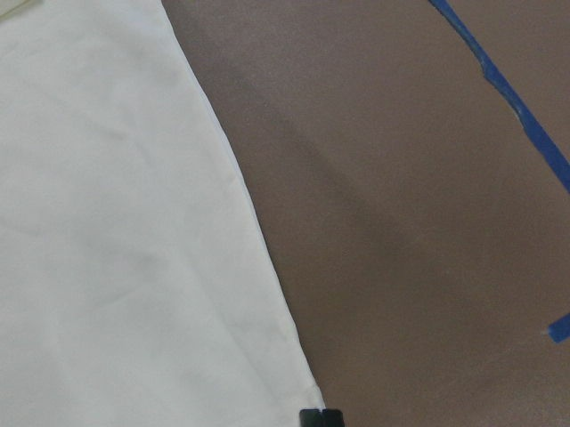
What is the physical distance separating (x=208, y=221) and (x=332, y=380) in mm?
118

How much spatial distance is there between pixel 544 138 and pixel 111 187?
26.6 centimetres

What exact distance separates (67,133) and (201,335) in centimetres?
15.8

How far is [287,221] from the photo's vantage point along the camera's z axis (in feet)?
0.823

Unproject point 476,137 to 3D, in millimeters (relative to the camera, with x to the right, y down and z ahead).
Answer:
(115, -45, 248)

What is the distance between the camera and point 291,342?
23.4cm

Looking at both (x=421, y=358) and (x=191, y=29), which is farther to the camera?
(x=191, y=29)

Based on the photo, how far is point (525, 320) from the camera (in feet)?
0.755

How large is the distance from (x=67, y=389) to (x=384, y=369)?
186mm

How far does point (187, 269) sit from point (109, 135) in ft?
0.336

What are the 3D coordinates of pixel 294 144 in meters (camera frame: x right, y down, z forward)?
(0.005, -0.042, 0.258)

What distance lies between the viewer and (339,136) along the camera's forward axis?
10.09 inches

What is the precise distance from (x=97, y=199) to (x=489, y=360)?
251 millimetres

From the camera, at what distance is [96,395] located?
0.791 feet

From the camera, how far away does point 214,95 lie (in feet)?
0.879

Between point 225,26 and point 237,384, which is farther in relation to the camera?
point 225,26

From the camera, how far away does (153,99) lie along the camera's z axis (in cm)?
26.8

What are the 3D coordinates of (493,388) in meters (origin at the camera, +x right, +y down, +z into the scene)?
(0.114, 0.097, 0.226)

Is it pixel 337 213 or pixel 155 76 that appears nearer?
pixel 337 213

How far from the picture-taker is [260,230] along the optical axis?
9.83 inches

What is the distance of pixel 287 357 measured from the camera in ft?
0.761
